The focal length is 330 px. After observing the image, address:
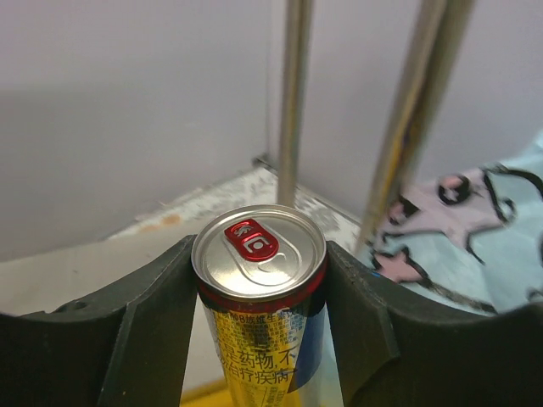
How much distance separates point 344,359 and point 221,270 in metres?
0.050

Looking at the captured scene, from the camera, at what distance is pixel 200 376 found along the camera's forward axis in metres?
0.265

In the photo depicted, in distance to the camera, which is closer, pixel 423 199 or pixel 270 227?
pixel 270 227

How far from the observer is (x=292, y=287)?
110 millimetres

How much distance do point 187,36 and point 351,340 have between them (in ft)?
1.555

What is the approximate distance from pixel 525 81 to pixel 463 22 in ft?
0.800

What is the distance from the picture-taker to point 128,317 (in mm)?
69

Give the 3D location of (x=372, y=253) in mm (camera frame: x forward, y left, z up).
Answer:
(202, -66, -28)

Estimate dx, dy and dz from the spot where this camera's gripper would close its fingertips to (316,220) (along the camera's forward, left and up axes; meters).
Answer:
(0.369, -0.081, -0.003)

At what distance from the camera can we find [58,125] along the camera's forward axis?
0.404 meters

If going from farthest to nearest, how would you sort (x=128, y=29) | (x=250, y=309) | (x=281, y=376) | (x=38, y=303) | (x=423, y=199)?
(x=128, y=29) → (x=38, y=303) → (x=423, y=199) → (x=281, y=376) → (x=250, y=309)

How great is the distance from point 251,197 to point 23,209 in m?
0.321

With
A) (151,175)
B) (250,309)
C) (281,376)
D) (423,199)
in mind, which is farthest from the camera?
(151,175)

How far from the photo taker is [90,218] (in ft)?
1.587

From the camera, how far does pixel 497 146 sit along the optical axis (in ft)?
1.227

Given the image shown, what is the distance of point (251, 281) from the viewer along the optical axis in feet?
0.370

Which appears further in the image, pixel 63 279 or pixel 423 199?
pixel 63 279

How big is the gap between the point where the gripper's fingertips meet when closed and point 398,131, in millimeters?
115

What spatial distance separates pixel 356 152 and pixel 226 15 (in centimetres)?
28.2

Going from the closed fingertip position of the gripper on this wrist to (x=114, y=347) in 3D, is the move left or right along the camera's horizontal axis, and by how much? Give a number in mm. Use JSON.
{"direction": "left", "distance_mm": 27}

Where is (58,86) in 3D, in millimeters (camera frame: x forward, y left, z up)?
(384, 241, 141)

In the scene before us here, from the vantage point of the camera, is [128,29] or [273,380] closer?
[273,380]

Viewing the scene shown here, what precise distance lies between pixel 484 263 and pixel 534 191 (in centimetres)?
7.9

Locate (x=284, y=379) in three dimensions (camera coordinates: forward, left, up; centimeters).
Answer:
(13.3, -0.8, -7.0)

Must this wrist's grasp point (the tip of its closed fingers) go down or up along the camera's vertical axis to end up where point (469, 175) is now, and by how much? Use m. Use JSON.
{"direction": "up", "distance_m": 0.039}

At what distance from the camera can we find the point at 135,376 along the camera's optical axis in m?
0.073

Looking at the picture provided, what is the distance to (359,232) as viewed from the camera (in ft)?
0.850
